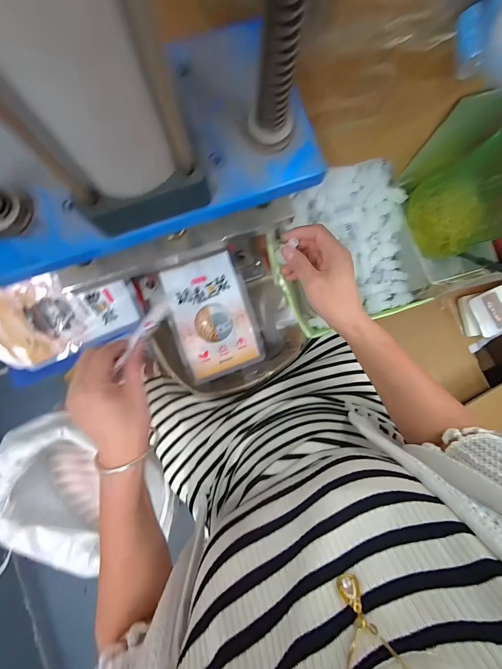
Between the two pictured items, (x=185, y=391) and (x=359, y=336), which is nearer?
(x=359, y=336)

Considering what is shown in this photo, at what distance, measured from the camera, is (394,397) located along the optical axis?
1.118ft

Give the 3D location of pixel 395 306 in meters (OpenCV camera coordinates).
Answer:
(0.206, -0.040, 0.394)

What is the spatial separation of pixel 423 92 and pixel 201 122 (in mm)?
192

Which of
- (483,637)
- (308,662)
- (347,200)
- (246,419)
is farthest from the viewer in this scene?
(246,419)

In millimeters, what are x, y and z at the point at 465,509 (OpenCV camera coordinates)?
(146, 119, 188)

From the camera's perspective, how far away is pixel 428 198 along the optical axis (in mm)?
362

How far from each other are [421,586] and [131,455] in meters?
0.24

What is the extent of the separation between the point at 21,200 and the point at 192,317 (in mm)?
209

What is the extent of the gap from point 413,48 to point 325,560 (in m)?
0.37

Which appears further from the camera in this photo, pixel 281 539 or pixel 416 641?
pixel 281 539

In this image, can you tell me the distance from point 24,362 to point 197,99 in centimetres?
37.9

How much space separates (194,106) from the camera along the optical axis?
188 mm

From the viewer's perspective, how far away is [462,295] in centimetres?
84.4

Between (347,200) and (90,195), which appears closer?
(90,195)

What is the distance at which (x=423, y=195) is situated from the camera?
36.6 cm

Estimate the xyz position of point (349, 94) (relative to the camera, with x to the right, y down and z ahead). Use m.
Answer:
(0.085, -0.206, 0.237)

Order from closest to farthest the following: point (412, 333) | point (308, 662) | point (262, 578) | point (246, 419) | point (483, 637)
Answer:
point (483, 637) < point (308, 662) < point (262, 578) < point (246, 419) < point (412, 333)

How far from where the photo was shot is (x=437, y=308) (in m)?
0.85

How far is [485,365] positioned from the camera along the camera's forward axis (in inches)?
41.40

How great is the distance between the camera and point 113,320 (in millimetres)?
393

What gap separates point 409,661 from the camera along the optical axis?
0.14 m

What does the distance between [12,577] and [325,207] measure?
1463mm
